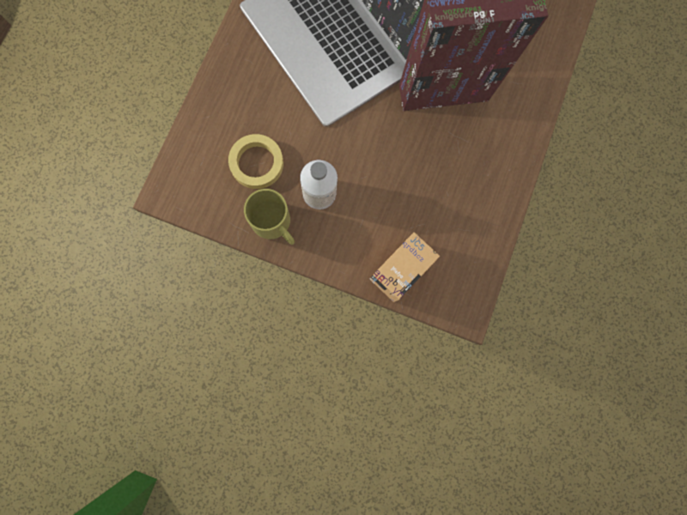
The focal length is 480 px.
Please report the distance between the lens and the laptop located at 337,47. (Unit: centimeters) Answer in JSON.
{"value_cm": 103.4}
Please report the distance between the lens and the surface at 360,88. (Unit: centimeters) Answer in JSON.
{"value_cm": 102.2}
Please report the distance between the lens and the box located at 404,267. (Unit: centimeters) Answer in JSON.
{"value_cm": 90.4}
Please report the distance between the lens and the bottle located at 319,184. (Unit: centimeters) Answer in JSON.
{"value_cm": 87.2}
